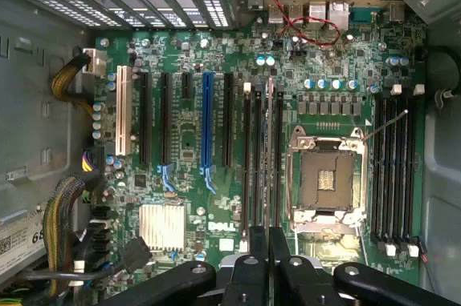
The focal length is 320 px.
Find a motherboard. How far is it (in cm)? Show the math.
Pixel: (230, 131)
Endpoints: (105, 157), (422, 144)
Size in the image = sqrt((422 - 105)^2 + (157 - 144)^2) = 317 px
Actual size: about 30.8 cm
Depth = focal length * actual size / size in the image = 320 * 30.8 / 317 = 31.1 cm
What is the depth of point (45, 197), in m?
0.26
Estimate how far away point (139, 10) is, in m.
0.26
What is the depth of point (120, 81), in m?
0.30
